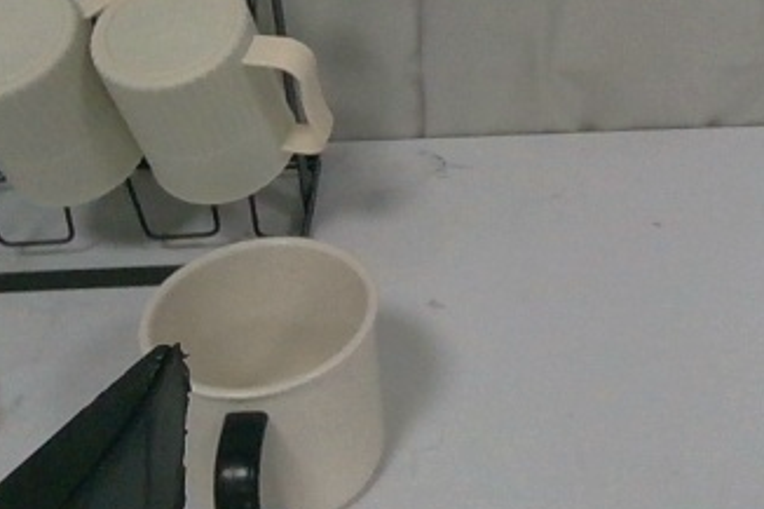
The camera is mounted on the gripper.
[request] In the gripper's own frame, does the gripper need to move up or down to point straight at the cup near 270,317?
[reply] Down.
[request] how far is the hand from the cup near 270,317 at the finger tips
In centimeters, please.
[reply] About 36 centimetres.
